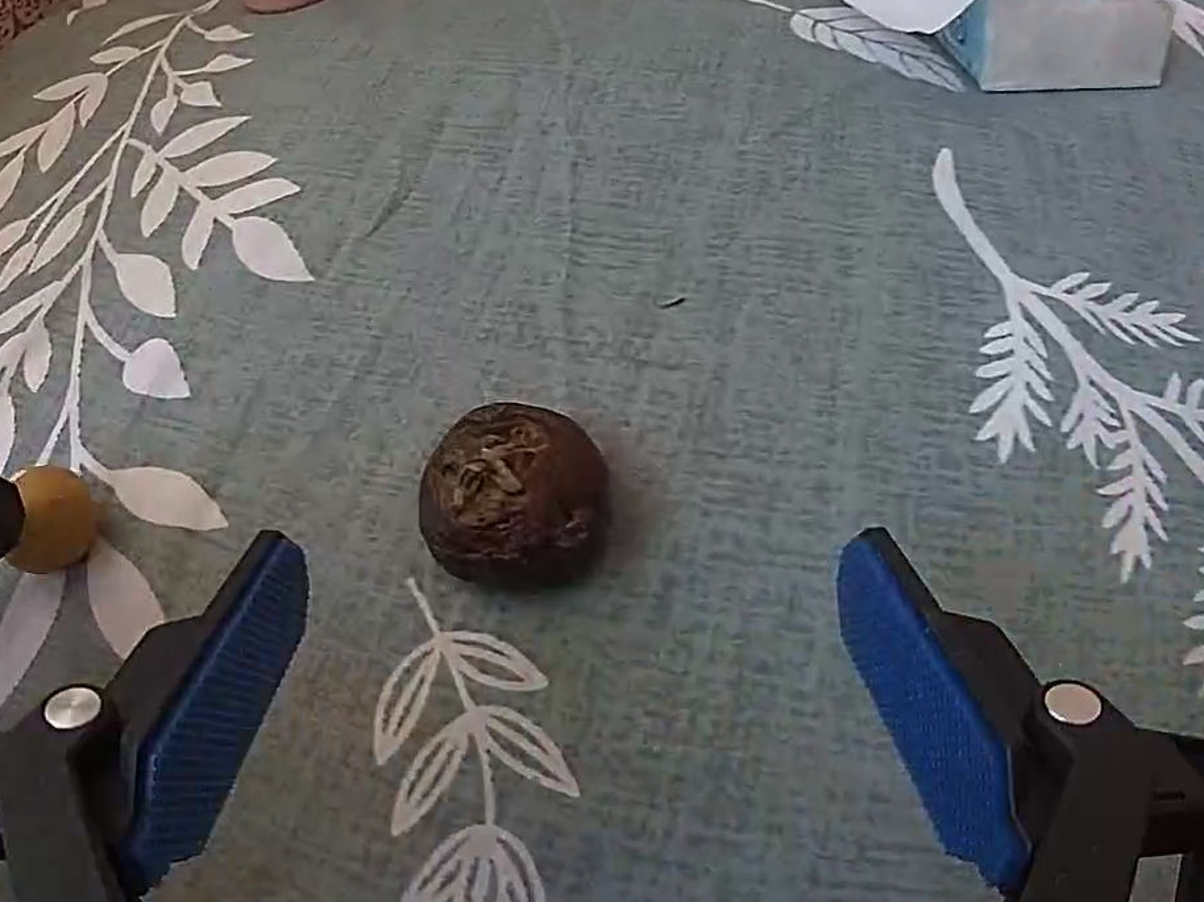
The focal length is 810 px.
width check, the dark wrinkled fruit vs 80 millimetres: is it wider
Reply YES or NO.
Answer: NO.
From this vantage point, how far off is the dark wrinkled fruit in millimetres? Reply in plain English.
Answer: Around 150 millimetres.
